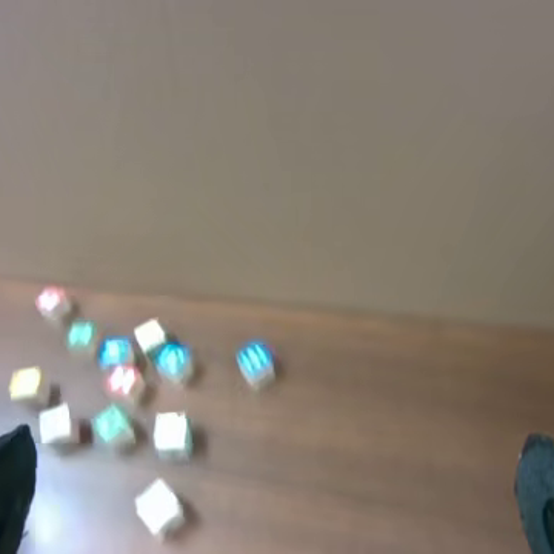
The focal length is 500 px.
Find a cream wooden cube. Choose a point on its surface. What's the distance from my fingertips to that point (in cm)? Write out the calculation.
Where the fingertips would meet: pixel (275, 458), depth: about 9.5 cm
Cream wooden cube: pixel (30, 390), depth: about 56.1 cm
Ahead = object depth - fingertip depth = 56.1 - 9.5 = 46.6 cm
Right of the fingertips: about -27.8 cm
Down from the fingertips: about 9.5 cm
Total distance = sqrt(ahead^2 + right^2 + down^2) = sqrt(46.6^2 + (-27.8)^2 + 9.5^2) = 55.1 cm
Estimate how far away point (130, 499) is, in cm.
49.1
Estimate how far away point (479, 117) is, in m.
0.429
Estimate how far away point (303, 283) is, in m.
0.625
